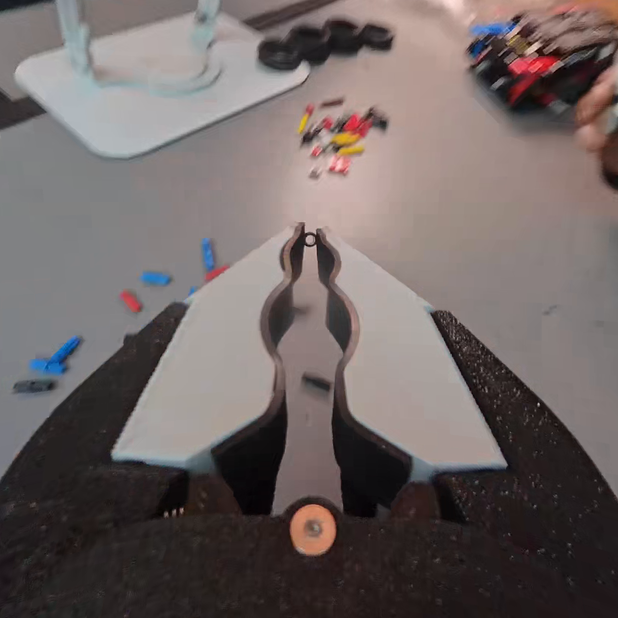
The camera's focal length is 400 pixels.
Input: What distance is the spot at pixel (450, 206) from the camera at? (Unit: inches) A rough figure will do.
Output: Somewhere near 12in.
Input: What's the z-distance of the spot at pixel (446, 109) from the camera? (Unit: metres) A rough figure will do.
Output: Maybe 0.38m.
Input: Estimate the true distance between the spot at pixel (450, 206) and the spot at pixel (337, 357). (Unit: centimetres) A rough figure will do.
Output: Just about 16cm.
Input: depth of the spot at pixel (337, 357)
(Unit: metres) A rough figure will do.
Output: 0.23m, roughly.
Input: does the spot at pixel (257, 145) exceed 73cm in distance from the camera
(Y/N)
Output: N
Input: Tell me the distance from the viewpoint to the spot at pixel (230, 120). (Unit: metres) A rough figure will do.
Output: Its depth is about 0.33m.
